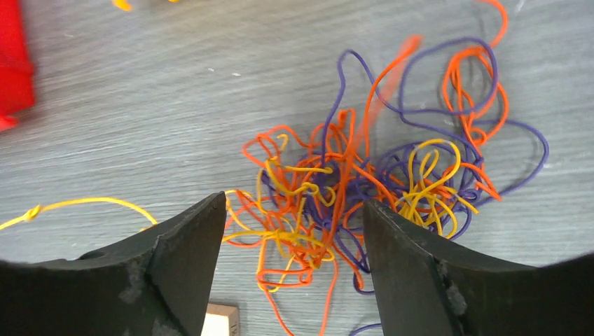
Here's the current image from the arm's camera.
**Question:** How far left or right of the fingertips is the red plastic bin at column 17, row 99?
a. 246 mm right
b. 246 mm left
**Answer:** b

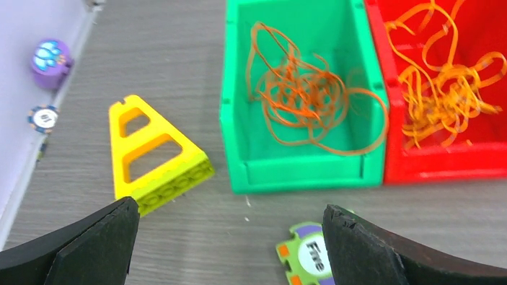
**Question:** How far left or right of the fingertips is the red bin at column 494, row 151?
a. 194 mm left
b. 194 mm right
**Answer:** b

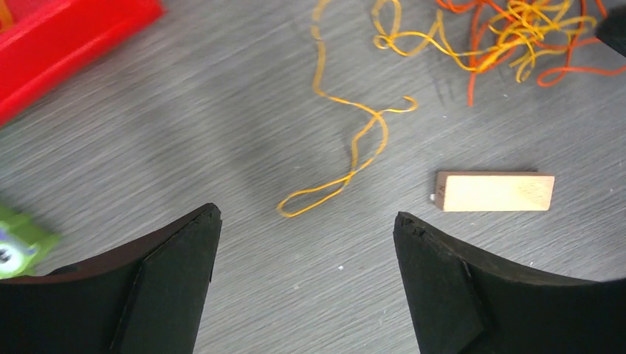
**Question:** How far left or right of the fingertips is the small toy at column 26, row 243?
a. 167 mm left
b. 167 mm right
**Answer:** a

